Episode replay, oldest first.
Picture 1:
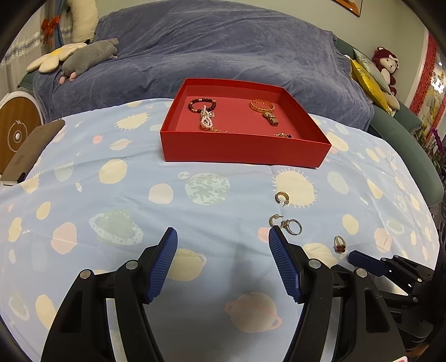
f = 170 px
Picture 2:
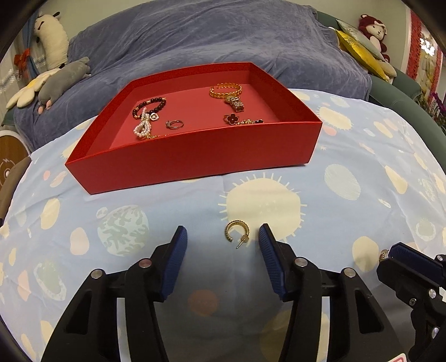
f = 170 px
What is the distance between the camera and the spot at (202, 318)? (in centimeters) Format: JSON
{"value_cm": 8.6}
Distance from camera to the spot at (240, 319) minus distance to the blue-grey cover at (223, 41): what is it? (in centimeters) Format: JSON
{"value_cm": -63.4}
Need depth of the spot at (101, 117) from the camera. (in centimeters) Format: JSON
{"value_cm": 17.4}
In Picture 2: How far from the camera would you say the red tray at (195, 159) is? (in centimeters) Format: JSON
{"value_cm": 13.6}
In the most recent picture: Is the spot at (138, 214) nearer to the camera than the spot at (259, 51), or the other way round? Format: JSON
{"value": "spot at (138, 214)"}
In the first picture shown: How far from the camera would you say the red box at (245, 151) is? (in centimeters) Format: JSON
{"value_cm": 22.2}
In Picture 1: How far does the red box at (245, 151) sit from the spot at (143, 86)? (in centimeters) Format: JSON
{"value_cm": 71.0}
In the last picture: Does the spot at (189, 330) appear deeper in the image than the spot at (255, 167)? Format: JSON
{"value": false}
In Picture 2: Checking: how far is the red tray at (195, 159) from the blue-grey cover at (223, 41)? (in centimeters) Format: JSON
{"value_cm": 98.7}
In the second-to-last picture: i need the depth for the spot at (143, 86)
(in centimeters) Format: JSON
{"value_cm": 63.4}
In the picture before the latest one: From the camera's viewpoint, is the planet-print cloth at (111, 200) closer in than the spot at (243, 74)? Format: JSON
{"value": true}
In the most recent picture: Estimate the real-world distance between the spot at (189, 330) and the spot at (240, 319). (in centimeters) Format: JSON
{"value_cm": 3.3}
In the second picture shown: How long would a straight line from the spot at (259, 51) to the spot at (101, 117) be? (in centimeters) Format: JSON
{"value_cm": 78.8}
